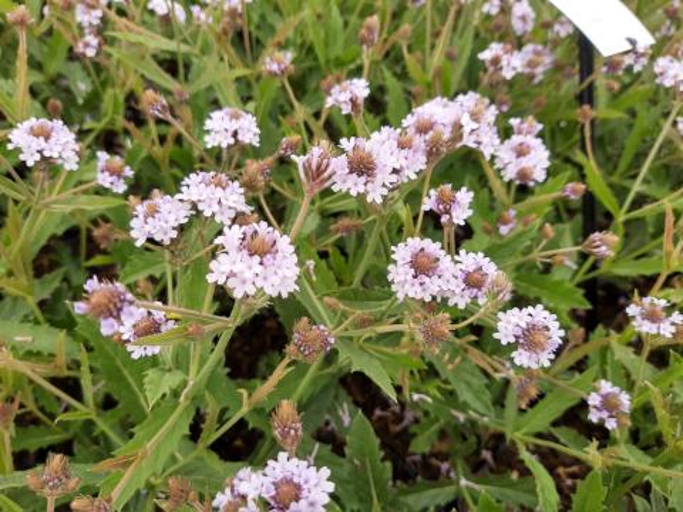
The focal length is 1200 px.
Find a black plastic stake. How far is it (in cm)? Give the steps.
Pixel: (588, 195)
Endpoints: (579, 33), (591, 332)
Size in pixels = sqrt((591 - 579)**2 + (332 - 33)**2) = 299 px
Real size ~ 16.8 cm
Distance = focal length * real size / size in pixels = 1200 * 16.8 / 299 = 67.4 cm
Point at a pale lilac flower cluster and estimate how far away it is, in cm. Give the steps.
Pixel: (456, 123)
Endpoints: (403, 120), (494, 125)
Size in pixels = sqrt((494 - 403)**2 + (125 - 120)**2) = 91 px
Real size ~ 4.4 cm
Distance = focal length * real size / size in pixels = 1200 * 4.4 / 91 = 58.0 cm
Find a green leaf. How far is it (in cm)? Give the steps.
Pixel: (152, 41)
Endpoints: (107, 33), (195, 50)
Size in pixels = sqrt((195 - 107)**2 + (50 - 33)**2) = 90 px
Real size ~ 5.2 cm
Distance = focal length * real size / size in pixels = 1200 * 5.2 / 90 = 69.3 cm
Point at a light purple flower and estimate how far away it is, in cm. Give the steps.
Pixel: (255, 262)
Endpoints: (218, 253), (298, 270)
Size in pixels = sqrt((298 - 218)**2 + (270 - 253)**2) = 82 px
Real size ~ 3.3 cm
Distance = focal length * real size / size in pixels = 1200 * 3.3 / 82 = 48.3 cm
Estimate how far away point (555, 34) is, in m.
0.80
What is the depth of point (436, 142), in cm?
55.2
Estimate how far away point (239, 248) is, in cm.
48.5
